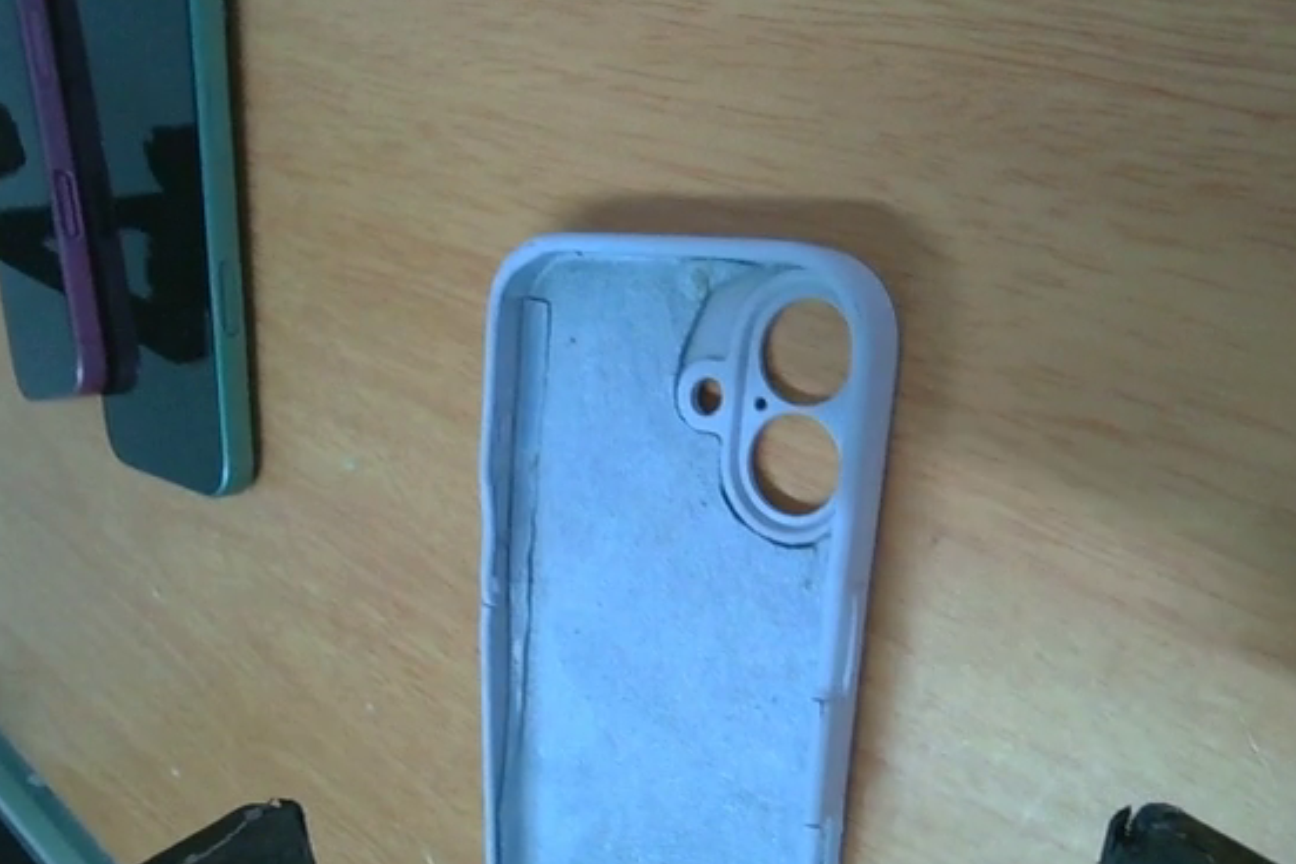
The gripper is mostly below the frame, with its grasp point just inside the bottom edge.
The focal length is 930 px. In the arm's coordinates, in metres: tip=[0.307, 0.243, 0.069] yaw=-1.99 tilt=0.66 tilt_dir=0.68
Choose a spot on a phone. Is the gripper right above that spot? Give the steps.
Phone: pixel (151, 29)
Going straight down, the gripper lands at: (923, 692)
Error right in the image ≈ -0.189 m
Error up in the image ≈ 0.128 m
Image right, in the arm's axes = (cos(yaw), sin(yaw)) = (cos(-1.99), sin(-1.99)) = (-0.407, -0.913)
Image up, in the arm's axes = (-sin(yaw), cos(yaw)) = (0.913, -0.407)
Move = error right × image right + error up × image up = -0.189 × (-0.407, -0.913) + 0.128 × (0.913, -0.407) = (0.194, 0.120) m
Target = tip + move = (0.307, 0.243) + (0.194, 0.120) = (0.501, 0.363) m
Distance to move = √(0.194² + 0.120²) = 0.228 m
Lined up (within 0.02 m)? 0.228 ≥ 0.02, so no
